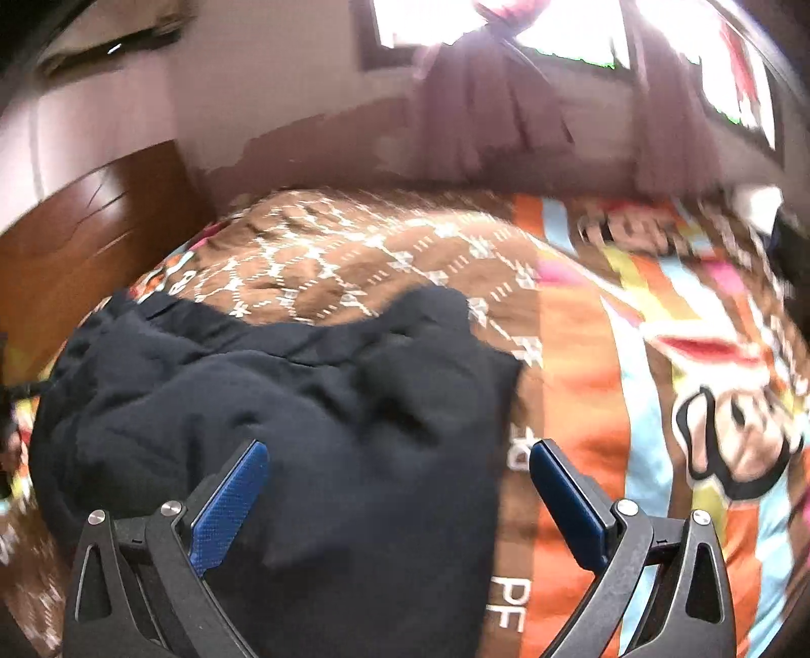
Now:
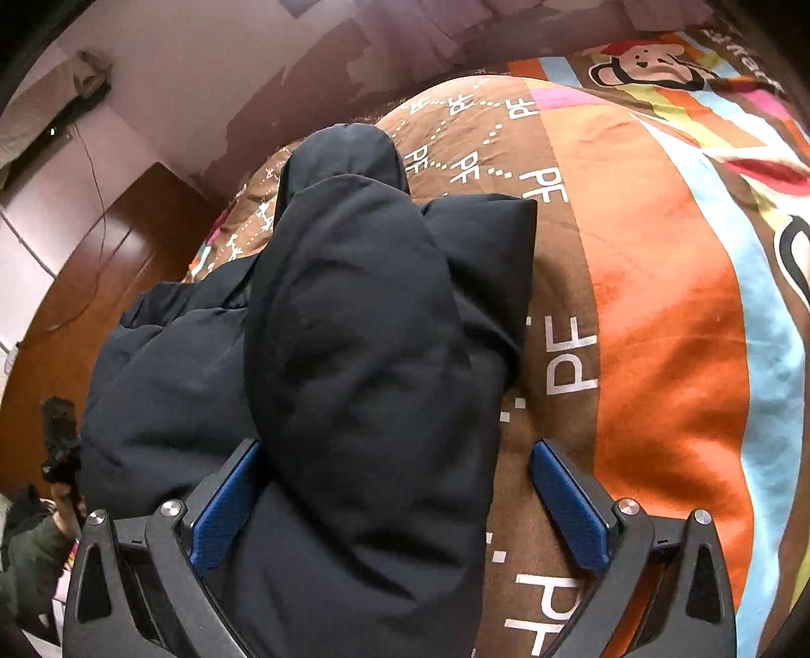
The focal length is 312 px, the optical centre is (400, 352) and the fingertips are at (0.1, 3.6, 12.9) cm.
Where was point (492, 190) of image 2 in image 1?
[492, 341]
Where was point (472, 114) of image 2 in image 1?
[488, 264]
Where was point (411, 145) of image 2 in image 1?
[433, 264]
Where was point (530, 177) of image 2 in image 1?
[519, 341]
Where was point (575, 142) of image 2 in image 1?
[556, 321]
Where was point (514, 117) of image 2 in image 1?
[521, 286]
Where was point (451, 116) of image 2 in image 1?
[471, 256]
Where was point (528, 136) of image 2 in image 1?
[526, 305]
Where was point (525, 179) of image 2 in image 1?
[515, 341]
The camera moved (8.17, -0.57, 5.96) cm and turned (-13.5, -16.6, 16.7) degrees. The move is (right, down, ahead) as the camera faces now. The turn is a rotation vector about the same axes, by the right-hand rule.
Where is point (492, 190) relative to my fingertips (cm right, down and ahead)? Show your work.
In image 1: (492, 341)
Lens distortion: too large to triangulate
Estimated depth ≈ 16.2 cm
Right of the camera ≈ 5.5 cm
Down from the camera ≈ -9.7 cm
From the fingertips = (right, down, depth) − fingertips = (5.5, -9.7, 16.2) − (0.1, 3.6, 12.9) = (5.4, -13.3, 3.3) cm
If I closed now, would that point be between the fingertips? no
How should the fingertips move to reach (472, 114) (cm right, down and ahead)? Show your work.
In image 1: (488, 264)
Lens distortion: too large to triangulate
Estimated depth ≈ 20.0 cm
Right of the camera ≈ 6.1 cm
Down from the camera ≈ -20.1 cm
From the fingertips = (right, down, depth) − fingertips = (6.1, -20.1, 20.0) − (0.1, 3.6, 12.9) = (6.0, -23.7, 7.1) cm
If I closed now, would that point be between the fingertips? no
